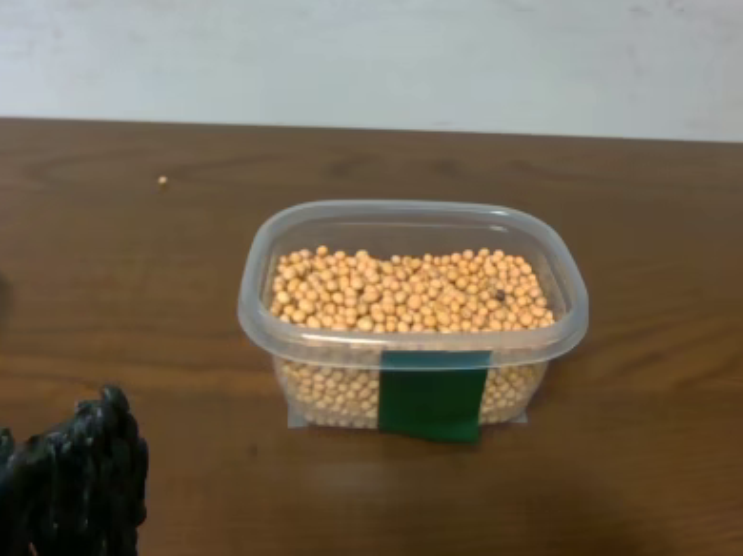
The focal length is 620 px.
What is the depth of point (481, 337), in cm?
25.6
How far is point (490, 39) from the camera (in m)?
0.581
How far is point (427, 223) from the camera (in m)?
0.340
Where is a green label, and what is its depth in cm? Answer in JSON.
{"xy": [429, 397], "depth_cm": 26.9}
